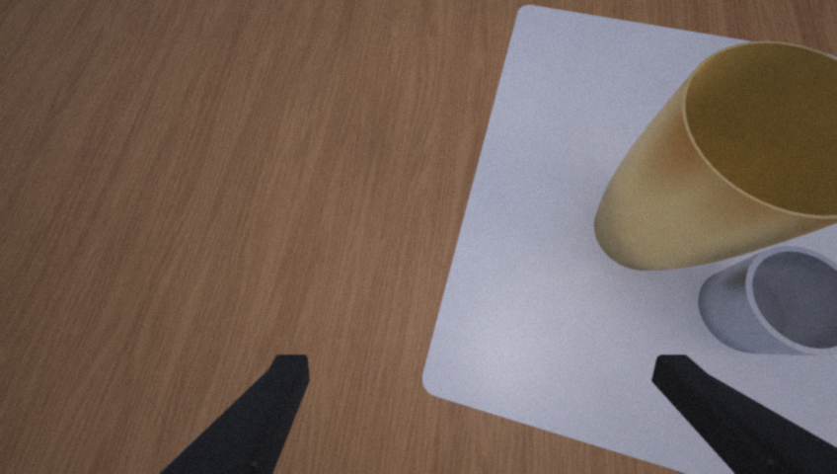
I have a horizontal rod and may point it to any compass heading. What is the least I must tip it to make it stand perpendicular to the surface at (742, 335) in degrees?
Approx. 4 degrees
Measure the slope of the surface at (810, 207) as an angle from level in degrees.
Approx. 88 degrees
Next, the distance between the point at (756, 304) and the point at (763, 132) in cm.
Approx. 12.1 centimetres
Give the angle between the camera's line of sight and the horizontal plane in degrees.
Approx. 70 degrees
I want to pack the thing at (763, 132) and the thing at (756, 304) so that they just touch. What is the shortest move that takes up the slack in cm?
Approx. 1.3 centimetres
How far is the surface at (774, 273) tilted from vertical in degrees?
Approx. 4 degrees
